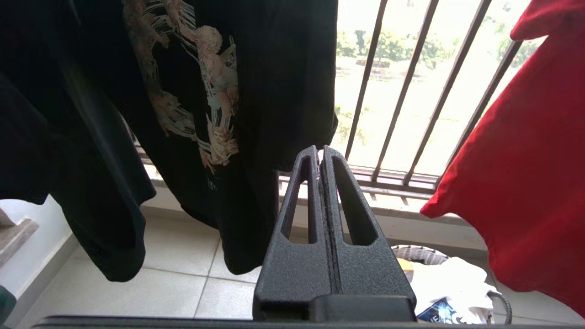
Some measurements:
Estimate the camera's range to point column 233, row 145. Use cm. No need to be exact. approx. 35 cm
